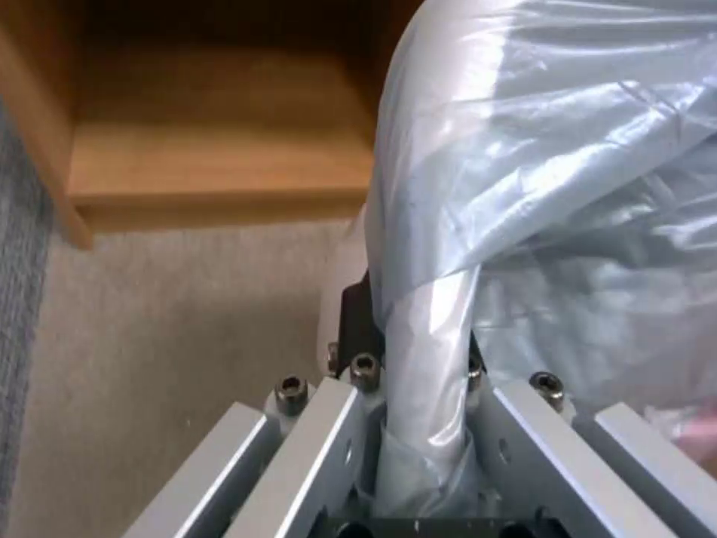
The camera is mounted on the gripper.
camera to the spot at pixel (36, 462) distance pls roughly 13.1 in
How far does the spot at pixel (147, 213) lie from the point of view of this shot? roughly 16.5 in
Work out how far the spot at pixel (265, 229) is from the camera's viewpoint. roughly 18.9 in
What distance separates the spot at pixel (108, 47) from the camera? roughly 17.6 in
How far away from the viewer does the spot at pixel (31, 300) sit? roughly 15.1 in
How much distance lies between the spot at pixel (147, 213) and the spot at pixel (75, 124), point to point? roughly 3.7 in
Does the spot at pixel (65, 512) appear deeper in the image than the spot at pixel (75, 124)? no
